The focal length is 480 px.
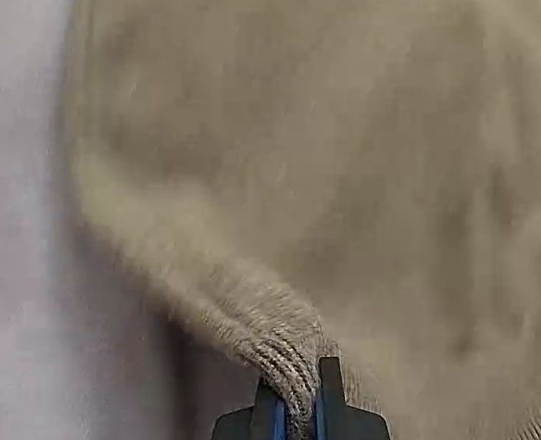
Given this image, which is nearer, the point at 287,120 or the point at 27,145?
the point at 27,145

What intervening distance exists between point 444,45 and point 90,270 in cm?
19.3

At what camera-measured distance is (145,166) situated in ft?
0.540

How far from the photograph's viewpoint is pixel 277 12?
0.603ft

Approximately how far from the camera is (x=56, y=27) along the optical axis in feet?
0.492

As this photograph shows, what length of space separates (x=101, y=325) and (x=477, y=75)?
21.6 cm

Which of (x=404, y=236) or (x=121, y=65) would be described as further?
(x=404, y=236)

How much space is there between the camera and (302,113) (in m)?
0.188

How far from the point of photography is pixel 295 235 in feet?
0.587

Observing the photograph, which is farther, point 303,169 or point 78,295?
point 303,169

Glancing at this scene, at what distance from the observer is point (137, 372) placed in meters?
0.168

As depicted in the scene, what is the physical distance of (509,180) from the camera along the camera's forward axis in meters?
0.240

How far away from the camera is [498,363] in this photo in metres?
0.204

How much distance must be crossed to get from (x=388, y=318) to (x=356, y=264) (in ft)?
0.089

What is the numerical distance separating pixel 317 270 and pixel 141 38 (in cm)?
10.8

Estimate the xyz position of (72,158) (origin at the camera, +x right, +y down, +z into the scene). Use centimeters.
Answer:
(-6.7, -2.1, 15.2)

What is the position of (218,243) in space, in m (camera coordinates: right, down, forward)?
(-0.018, 0.008, 0.163)

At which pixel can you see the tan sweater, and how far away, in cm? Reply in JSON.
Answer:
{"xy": [338, 88], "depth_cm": 19.4}
